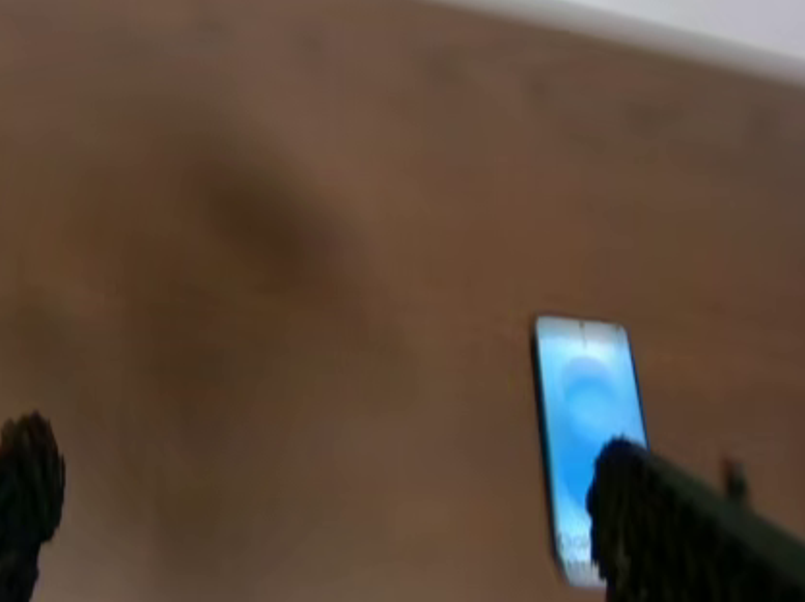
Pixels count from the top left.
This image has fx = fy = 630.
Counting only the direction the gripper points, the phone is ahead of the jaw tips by 263mm.
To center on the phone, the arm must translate right.
